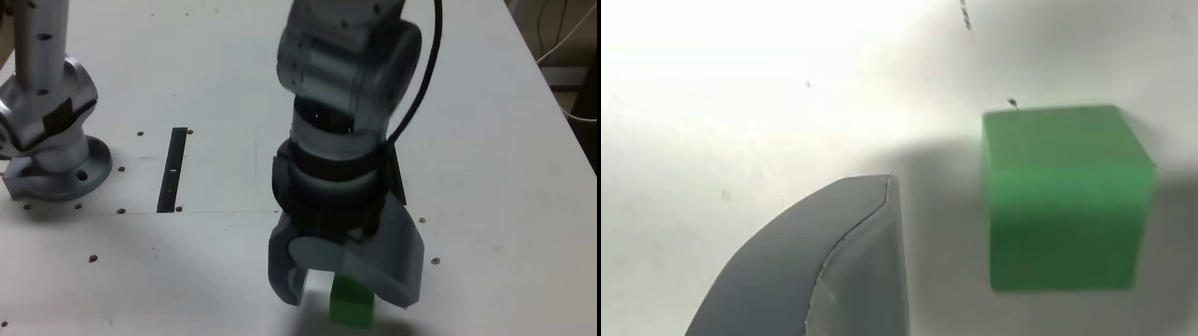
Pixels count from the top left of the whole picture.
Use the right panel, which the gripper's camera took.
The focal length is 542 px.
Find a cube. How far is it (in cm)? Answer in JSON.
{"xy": [1065, 192], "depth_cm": 13.4}
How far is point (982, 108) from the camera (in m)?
0.163
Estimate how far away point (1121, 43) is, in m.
0.149
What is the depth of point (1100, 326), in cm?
20.6
